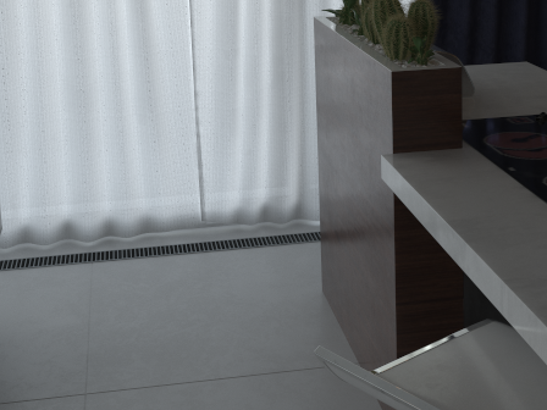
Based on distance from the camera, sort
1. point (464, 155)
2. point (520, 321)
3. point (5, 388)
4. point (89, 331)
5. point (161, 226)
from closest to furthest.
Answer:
point (520, 321)
point (464, 155)
point (5, 388)
point (89, 331)
point (161, 226)

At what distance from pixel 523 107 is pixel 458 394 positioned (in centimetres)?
148

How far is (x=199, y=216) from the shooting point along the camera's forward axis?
14.6ft

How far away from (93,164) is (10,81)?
457 millimetres

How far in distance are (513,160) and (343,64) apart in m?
0.77

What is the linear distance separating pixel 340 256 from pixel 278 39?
3.91 ft

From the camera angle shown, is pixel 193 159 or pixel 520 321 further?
pixel 193 159

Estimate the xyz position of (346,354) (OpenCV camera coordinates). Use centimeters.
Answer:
(22, 45, 334)

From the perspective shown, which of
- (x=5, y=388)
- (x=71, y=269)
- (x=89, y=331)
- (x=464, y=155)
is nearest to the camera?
(x=464, y=155)

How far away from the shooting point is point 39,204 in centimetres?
432

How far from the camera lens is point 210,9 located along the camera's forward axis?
4231 mm

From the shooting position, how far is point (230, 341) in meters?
3.47

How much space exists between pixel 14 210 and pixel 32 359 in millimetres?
1048

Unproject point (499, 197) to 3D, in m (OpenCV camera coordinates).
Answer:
(0.47, -0.02, 2.26)

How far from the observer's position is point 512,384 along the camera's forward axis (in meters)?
1.74

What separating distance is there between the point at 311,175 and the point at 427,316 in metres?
1.76

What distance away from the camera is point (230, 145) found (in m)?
4.34

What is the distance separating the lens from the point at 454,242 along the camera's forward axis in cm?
207

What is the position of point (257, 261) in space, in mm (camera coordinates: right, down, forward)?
(-61, 209, 4119)

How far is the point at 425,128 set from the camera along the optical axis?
2612 millimetres

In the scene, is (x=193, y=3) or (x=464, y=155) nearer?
(x=464, y=155)

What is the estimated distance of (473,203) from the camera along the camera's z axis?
2.22 metres

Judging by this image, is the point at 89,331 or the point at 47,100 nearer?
the point at 89,331
